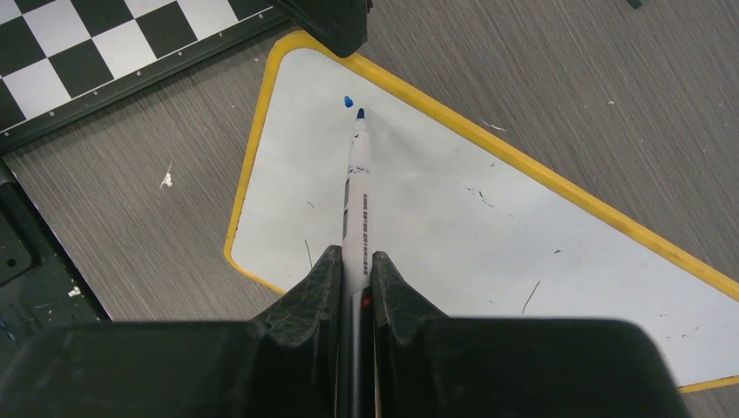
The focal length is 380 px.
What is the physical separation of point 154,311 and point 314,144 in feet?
0.76

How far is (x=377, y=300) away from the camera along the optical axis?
0.315ft

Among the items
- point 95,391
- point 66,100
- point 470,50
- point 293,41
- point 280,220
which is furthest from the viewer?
point 470,50

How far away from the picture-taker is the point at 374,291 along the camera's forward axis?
0.11 meters

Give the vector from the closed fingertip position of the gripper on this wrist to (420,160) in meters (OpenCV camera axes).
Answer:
(0.028, -0.042, 0.022)

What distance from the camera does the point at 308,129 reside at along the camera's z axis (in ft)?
0.58

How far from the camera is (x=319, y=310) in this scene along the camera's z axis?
8.7cm

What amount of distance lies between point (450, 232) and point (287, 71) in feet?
0.37

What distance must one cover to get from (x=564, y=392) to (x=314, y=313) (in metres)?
0.06

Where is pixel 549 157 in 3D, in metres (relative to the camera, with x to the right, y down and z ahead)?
(0.175, -0.054, 0.356)

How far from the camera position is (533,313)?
22.3cm

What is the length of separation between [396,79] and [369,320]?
0.09 m

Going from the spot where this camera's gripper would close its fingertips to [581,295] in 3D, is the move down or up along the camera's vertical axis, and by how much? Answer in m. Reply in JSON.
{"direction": "down", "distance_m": 0.026}

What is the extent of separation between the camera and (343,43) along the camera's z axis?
0.14 meters

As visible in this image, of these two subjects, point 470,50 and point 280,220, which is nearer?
point 280,220

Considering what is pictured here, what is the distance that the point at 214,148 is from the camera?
1.050 ft

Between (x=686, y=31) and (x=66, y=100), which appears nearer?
(x=66, y=100)

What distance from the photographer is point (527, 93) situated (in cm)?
35.3

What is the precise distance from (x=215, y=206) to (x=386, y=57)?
20.0 centimetres

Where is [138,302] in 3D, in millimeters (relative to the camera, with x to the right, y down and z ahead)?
(-190, 75, 313)

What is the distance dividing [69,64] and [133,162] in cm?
8.4

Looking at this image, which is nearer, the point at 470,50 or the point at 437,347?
the point at 437,347

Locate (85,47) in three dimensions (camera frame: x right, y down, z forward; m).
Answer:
(-0.215, -0.128, 0.288)

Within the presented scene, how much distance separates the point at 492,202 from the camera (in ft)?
0.57

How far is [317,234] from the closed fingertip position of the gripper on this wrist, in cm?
9.0

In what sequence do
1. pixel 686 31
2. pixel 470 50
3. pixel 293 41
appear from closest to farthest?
pixel 293 41, pixel 470 50, pixel 686 31

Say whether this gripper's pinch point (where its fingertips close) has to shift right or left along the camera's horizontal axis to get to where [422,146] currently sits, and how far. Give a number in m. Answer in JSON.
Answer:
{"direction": "right", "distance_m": 0.028}
